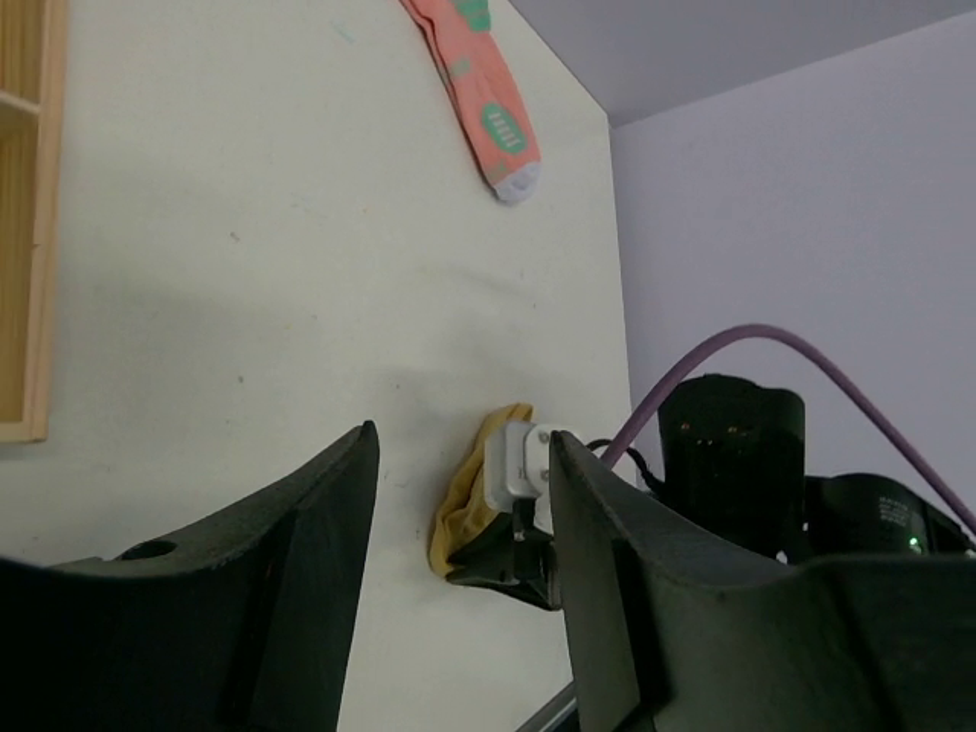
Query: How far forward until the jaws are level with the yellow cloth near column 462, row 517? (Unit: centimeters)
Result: 10.6 cm.
